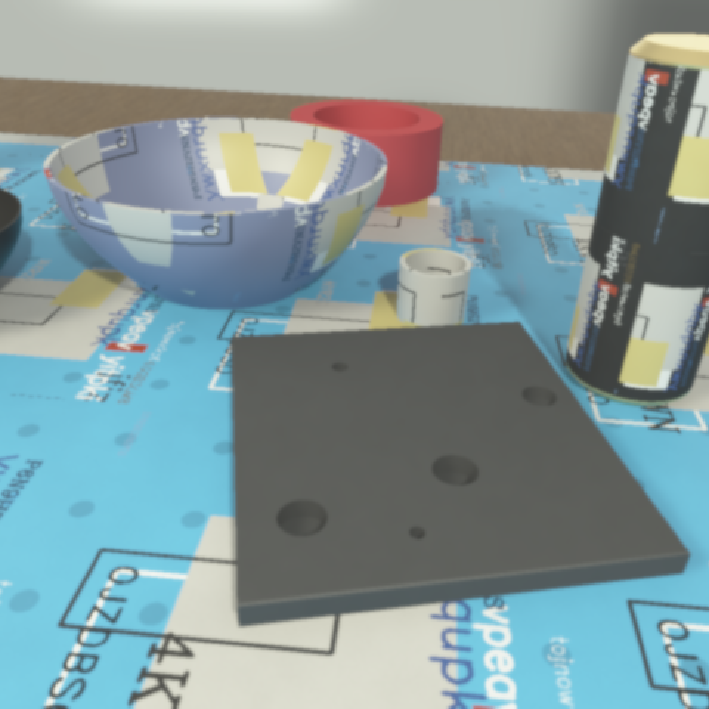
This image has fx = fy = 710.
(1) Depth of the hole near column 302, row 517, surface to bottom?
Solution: ~7 millimeters
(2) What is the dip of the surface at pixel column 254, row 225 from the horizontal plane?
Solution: ~82°
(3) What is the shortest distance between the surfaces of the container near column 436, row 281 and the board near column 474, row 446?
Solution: ~9 millimeters
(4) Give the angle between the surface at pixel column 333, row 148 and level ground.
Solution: ~76°
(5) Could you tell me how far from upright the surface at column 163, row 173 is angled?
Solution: ~29°
